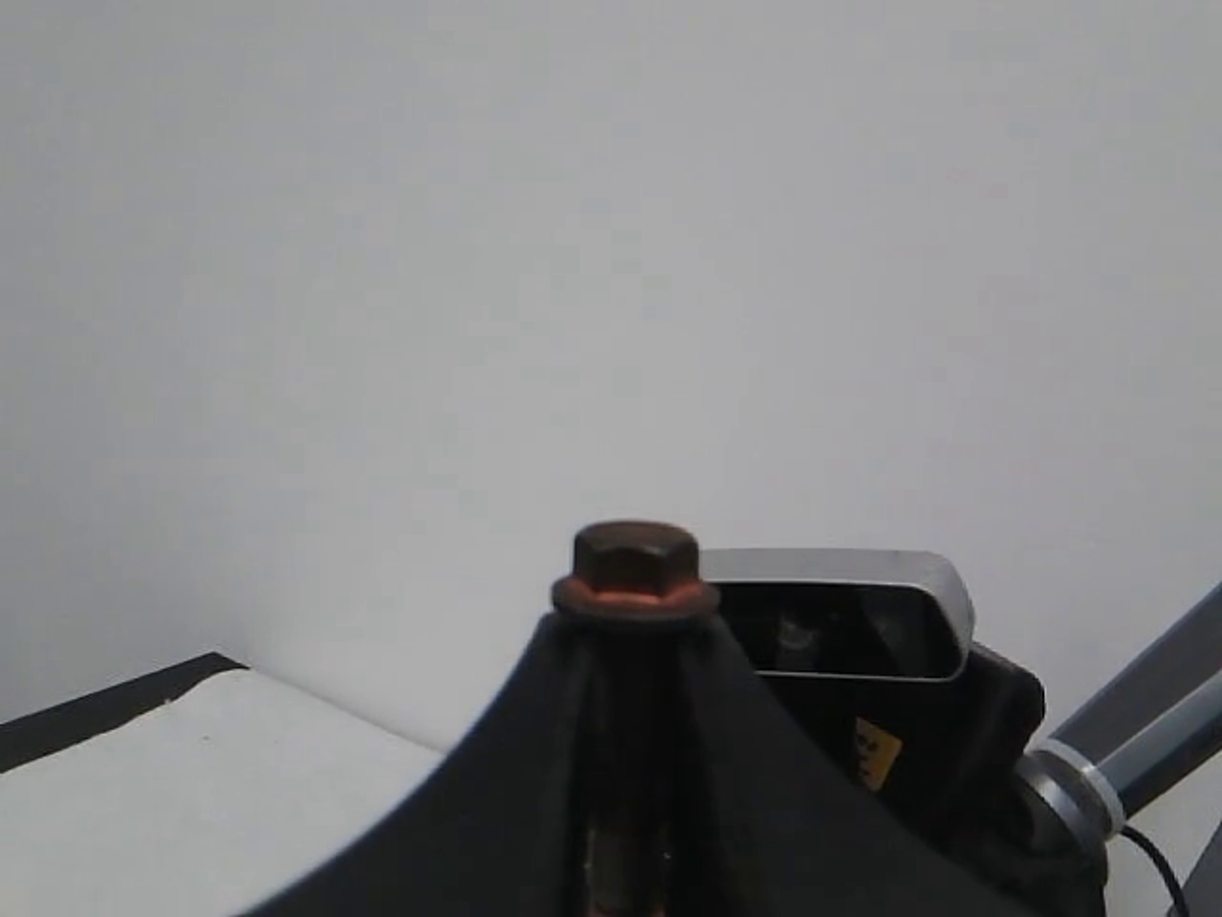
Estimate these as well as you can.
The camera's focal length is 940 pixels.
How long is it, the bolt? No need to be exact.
About 15 millimetres

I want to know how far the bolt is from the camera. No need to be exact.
About 106 millimetres

